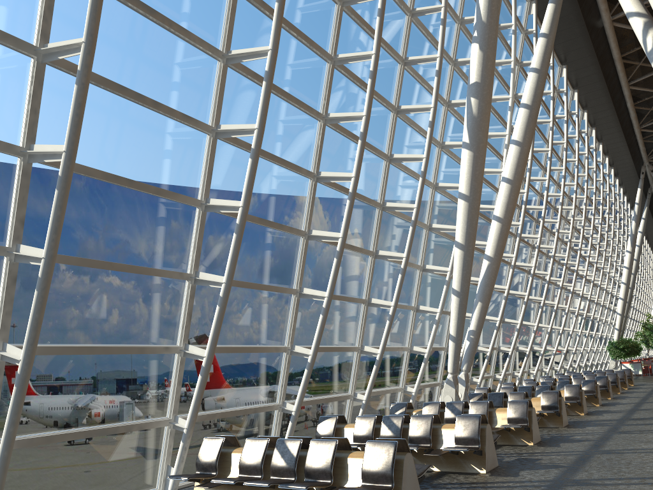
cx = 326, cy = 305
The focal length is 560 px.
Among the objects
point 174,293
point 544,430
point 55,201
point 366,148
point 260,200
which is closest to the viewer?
point 55,201

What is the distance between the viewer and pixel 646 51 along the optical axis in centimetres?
1444

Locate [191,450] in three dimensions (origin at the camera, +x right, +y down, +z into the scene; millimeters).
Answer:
(-2188, 2335, 9119)

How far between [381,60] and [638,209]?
33960 mm

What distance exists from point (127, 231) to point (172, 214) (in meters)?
0.81

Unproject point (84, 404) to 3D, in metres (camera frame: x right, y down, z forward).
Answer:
(-3.18, 1.29, 7.38)

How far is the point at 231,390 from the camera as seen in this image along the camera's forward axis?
9.71 metres

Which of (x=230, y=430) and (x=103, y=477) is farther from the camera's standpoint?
(x=230, y=430)

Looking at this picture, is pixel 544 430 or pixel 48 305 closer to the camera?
pixel 48 305

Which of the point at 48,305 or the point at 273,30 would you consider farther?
the point at 273,30

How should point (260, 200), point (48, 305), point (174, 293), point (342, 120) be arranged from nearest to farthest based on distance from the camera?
1. point (48, 305)
2. point (174, 293)
3. point (260, 200)
4. point (342, 120)

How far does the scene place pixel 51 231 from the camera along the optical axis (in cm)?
584

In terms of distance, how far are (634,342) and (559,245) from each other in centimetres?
1763

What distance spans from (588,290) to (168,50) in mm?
36020

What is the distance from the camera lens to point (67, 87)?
6614 millimetres

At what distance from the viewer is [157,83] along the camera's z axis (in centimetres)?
762

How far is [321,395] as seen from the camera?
39.8 feet

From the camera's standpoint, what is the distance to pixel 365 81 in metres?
11.8

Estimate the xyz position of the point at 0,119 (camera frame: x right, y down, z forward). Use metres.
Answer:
(-3.52, -2.01, 6.06)

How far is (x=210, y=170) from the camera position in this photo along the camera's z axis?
8.53 meters

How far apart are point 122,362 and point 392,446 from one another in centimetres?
391

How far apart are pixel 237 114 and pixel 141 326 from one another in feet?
12.1

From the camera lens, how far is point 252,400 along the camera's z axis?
10.2 m
